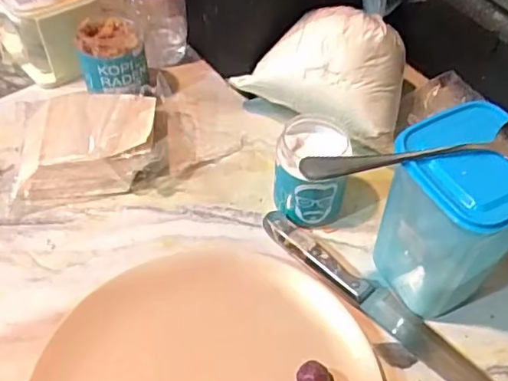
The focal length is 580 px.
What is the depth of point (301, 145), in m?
0.492
